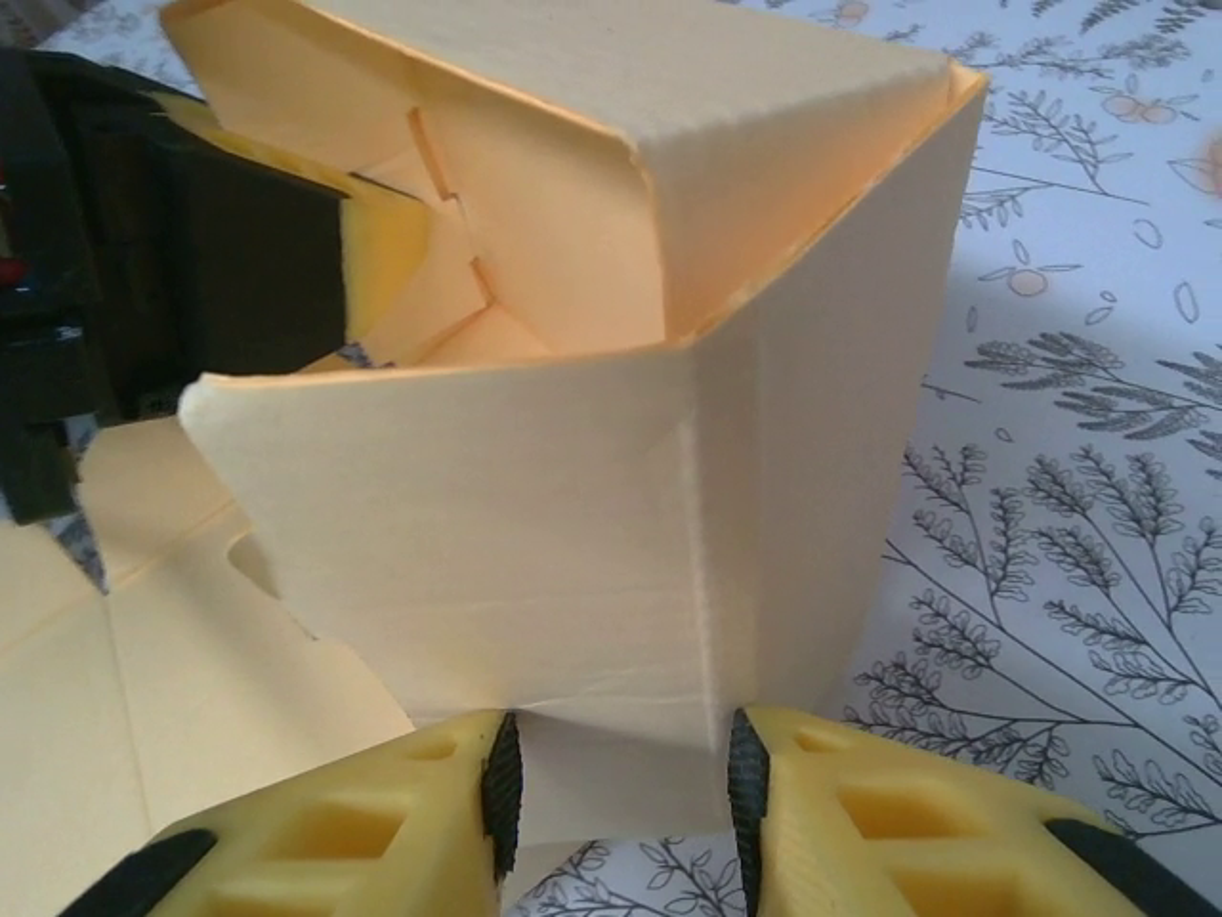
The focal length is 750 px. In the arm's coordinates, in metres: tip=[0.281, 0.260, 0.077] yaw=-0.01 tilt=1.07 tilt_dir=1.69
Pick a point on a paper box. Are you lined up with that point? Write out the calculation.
Paper box: pixel (631, 440)
Where the gripper would land if it went straight down: (631, 748)
Error right in the image ~ 0.011 m
Error up in the image ~ 0.014 m
Image right, in the arm's axes = (cos(yaw), sin(yaw)) = (cos(-0.01), sin(-0.01)) = (1.000, -0.010)
Image up, in the arm's axes = (-sin(yaw), cos(yaw)) = (0.010, 1.000)
Move = error right * image right + error up * image up = 0.011 * (1.000, -0.010) + 0.014 * (0.010, 1.000) = (0.011, 0.014) m
Target = tip + move = (0.281, 0.260) + (0.011, 0.014) = (0.292, 0.274) m
Distance to move = sqrt(0.011**2 + 0.014**2) = 0.018 m
Lined up (within 0.02 m)? 0.018 < 0.02, so yes
